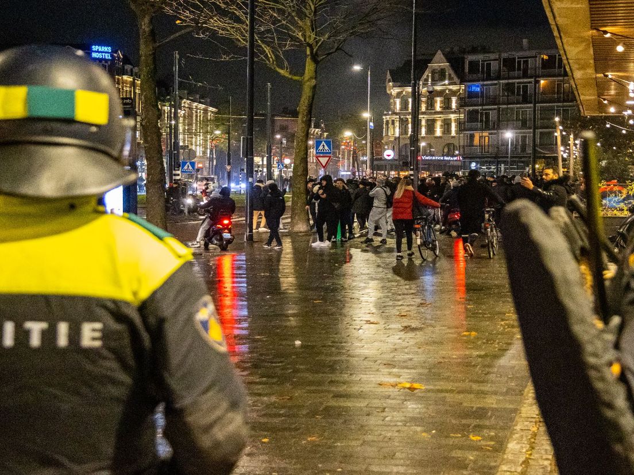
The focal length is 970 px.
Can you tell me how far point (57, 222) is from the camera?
1865mm

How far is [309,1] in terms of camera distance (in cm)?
3078

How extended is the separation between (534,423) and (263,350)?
3500 millimetres

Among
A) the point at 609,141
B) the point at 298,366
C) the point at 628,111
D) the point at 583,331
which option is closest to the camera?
the point at 583,331

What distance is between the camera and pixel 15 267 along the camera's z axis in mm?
1873

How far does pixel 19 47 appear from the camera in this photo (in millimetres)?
1974

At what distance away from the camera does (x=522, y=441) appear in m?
6.02

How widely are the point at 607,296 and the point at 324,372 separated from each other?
623cm

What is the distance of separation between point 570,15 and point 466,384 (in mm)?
10645

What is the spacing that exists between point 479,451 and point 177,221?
118ft

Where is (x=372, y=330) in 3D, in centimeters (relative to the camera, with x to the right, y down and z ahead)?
(61, 102, 1065)

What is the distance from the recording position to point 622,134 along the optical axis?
181 feet

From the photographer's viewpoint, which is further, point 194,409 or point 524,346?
point 524,346

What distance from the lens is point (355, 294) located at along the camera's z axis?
14.1 m

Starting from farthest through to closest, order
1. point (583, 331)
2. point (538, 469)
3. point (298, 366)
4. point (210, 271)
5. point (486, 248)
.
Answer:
point (486, 248)
point (210, 271)
point (298, 366)
point (538, 469)
point (583, 331)

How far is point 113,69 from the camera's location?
2928 inches

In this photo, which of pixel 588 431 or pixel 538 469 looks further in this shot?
pixel 538 469

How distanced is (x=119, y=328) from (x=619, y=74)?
80.5 ft

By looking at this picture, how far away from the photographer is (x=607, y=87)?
92.2 feet

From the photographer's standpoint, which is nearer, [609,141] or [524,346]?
[524,346]

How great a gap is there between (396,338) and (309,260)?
10.4 meters

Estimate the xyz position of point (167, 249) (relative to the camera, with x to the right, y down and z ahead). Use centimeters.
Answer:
(-29, 2, 191)

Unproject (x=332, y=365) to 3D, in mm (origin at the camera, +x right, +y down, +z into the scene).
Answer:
(135, 1136, 8602)
